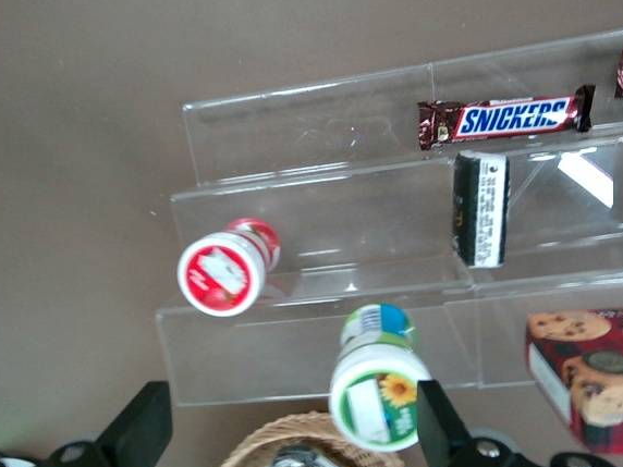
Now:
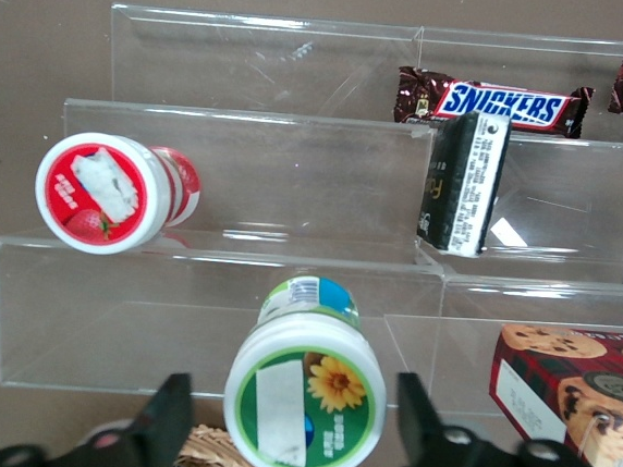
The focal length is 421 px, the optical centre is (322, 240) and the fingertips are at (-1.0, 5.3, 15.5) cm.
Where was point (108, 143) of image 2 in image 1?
[218, 243]
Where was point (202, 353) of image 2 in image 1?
[306, 367]
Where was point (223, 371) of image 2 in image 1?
[324, 378]
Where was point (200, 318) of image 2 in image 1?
[300, 344]
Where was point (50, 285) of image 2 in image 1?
[197, 338]
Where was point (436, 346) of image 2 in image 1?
[478, 339]
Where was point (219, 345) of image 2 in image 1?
[317, 361]
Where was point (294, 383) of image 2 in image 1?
[372, 393]
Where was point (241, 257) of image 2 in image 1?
[321, 297]
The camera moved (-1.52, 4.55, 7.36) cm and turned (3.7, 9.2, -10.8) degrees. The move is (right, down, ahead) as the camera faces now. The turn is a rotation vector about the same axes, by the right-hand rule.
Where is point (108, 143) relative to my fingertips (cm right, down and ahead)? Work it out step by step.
Same point in image 1: (218, 243)
Lens distortion: small
With the camera's turn undone = (218, 243) rotated by (-3.7, -9.2, 10.8) degrees = (142, 244)
Disparity in y = 244 - 143 = 101 px
Pixels from centre = 244 - 240 = 4 px
Depth = (focal length * move down - pixels from centre * move ahead) / disparity = (421 * 4.55 - 4 * 7.36) / 101 = (1915.55 - 29.44) / 101 = 1886.11 / 101 = 18.7 cm
Right of the camera = (x - centre x) * depth / focal length = (108 - 322) * 18.7 / 421 = -9.5 cm
Down from the camera = (y - centre y) * depth / focal length = (143 - 240) * 18.7 / 421 = -4.3 cm
From the fingertips = (right, down, depth) - fingertips = (-9.5, -4.3, 18.7) - (-1.0, 5.3, 15.5) = (-8.5, -9.6, 3.2) cm
Would the fingertips close on that exact spot? no
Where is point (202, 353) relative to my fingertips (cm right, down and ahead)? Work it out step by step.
Same point in image 1: (306, 367)
Lens distortion: small
With the camera's turn undone = (306, 367) rotated by (-3.7, -9.2, 10.8) degrees = (209, 389)
Disparity in y = 389 - 353 = 36 px
Pixels from centre = 389 - 240 = 149 px
Depth = (focal length * move down - pixels from centre * move ahead) / disparity = (421 * 4.55 - 149 * 7.36) / 36 = (1915.55 - 1096.64) / 36 = 818.91 / 36 = 22.7 cm
Right of the camera = (x - centre x) * depth / focal length = (202 - 322) * 22.7 / 421 = -6.5 cm
Down from the camera = (y - centre y) * depth / focal length = (353 - 240) * 22.7 / 421 = 6.1 cm
From the fingertips = (right, down, depth) - fingertips = (-6.5, 6.1, 22.7) - (-1.0, 5.3, 15.5) = (-5.5, 0.8, 7.2) cm
Would the fingertips close on that exact spot? no
